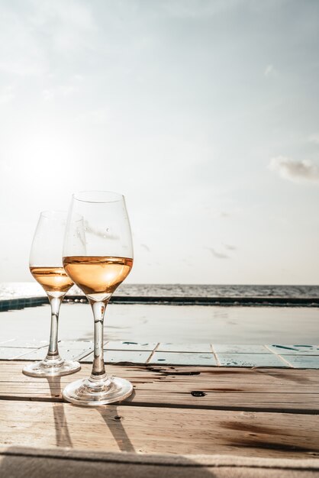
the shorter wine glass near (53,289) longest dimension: 21.5 cm.
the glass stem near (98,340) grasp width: 0.9 cm.
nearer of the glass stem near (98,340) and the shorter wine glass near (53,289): The glass stem.
